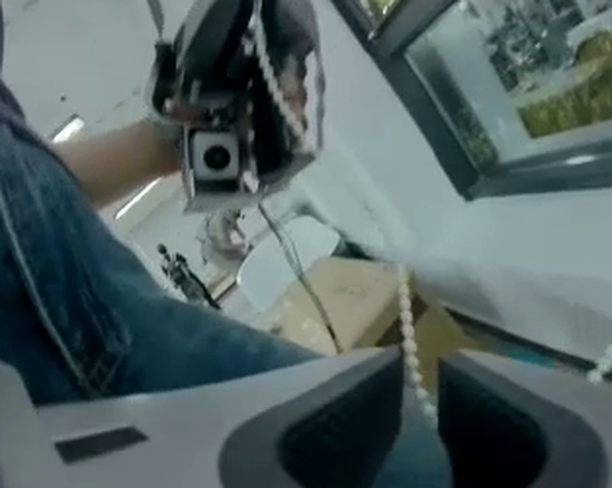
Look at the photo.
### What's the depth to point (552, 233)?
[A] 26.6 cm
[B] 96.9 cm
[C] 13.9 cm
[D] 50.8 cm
D

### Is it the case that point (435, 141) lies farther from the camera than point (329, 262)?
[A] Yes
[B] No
B

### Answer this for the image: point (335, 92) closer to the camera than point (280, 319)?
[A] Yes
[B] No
A

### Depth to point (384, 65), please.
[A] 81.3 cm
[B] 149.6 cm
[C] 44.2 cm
A

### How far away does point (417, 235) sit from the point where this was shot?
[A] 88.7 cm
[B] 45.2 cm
A

